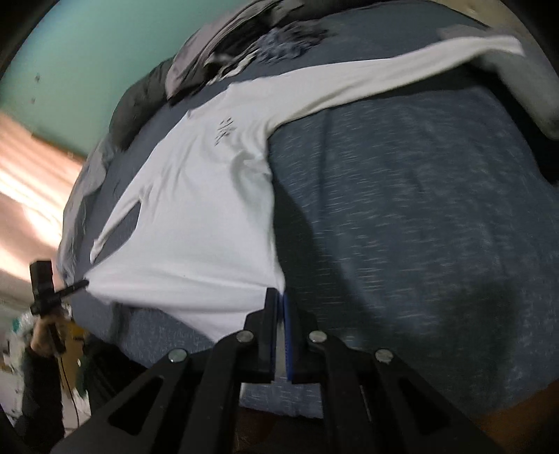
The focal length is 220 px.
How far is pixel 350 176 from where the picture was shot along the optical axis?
22.1 centimetres

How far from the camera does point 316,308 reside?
192 mm

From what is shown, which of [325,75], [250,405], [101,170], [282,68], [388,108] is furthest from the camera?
[101,170]

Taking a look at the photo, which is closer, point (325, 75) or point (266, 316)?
point (266, 316)

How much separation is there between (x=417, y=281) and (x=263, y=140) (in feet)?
0.944

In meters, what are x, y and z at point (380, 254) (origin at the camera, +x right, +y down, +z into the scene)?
(0.090, 0.013, 0.176)

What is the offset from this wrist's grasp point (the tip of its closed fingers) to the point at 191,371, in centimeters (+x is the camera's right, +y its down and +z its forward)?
(-3.4, 1.2, -6.5)

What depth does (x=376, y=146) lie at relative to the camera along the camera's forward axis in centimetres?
21.6

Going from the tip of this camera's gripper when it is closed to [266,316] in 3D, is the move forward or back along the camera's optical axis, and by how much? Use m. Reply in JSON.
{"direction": "back", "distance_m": 0.029}

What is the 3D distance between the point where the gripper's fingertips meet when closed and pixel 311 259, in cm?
9.0

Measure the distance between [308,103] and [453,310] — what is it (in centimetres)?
33.8

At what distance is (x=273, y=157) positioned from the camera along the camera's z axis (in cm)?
30.2

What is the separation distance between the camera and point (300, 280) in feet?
0.690

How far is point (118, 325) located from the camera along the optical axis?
0.389 m

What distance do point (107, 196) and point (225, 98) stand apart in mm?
845

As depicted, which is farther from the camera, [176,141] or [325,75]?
[176,141]

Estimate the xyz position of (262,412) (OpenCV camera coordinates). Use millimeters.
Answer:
(-18, 188, 179)

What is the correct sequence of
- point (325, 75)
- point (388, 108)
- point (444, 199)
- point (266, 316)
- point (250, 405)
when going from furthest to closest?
point (325, 75), point (388, 108), point (250, 405), point (444, 199), point (266, 316)

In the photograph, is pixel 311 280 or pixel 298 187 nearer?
pixel 311 280

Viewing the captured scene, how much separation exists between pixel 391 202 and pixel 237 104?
39.9 centimetres

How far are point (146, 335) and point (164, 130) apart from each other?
27.78 inches

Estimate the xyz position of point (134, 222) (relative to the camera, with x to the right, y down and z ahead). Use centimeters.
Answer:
(-39.9, -5.0, 49.3)

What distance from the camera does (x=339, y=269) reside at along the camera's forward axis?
193 millimetres

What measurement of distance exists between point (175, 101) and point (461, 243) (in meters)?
1.011

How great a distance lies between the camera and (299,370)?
66 millimetres

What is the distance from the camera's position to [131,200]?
1.727 ft

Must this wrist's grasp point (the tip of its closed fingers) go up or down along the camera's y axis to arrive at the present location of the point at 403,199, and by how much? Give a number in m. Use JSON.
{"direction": "up", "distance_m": 0.076}
